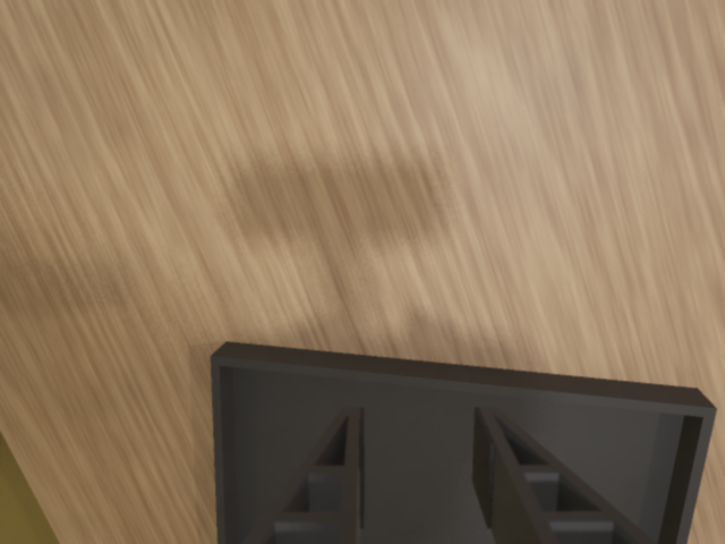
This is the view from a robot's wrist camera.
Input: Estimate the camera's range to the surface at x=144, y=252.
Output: I'd estimate 11.2 in.
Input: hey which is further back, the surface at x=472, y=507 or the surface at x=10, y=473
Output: The surface at x=10, y=473 is more distant.
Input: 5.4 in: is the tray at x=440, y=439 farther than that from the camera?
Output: yes
